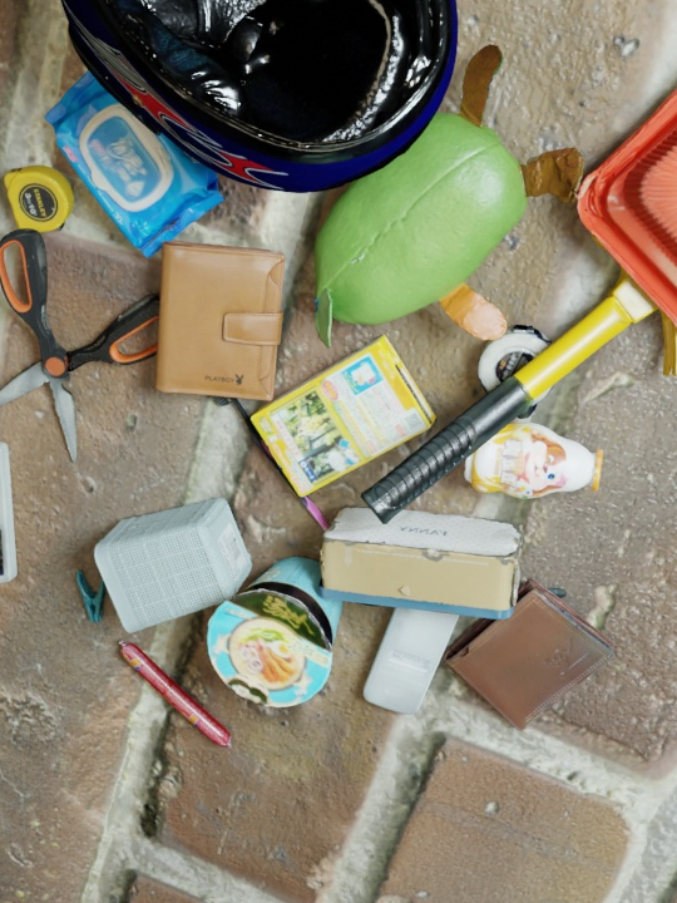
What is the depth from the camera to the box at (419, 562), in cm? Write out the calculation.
Edges: (320, 548), (519, 572)
Real size across the line of sight: about 17.4 cm
Size in the image = sqrt((519 - 320)^2 + (572 - 548)^2) = 200 px
Focal length: about 1150 px
Distance = focal length * real size / size in the image = 1150 * 17.4 / 200 = 100.0 cm
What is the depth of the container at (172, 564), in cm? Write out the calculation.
Edges: (105, 586), (243, 539)
Real size across the line of sight: about 13.5 cm
Size in the image = sqrt((243 - 105)^2 + (586 - 539)^2) = 146 px
Distance = focal length * real size / size in the image = 1150 * 13.5 / 146 = 106.3 cm
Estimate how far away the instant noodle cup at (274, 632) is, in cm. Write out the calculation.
Edges: (282, 559), (281, 708)
Real size across the line of sight: about 13.4 cm
Size in the image = sqrt((282 - 281)^2 + (708 - 559)^2) = 149 px
Distance = focal length * real size / size in the image = 1150 * 13.4 / 149 = 103.4 cm
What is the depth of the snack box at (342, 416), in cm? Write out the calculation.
Edges: (274, 459), (412, 377)
Real size across the line of sight: about 14.0 cm
Size in the image = sqrt((412 - 274)^2 + (459 - 377)^2) = 161 px
Distance = focal length * real size / size in the image = 1150 * 14.0 / 161 = 100.0 cm
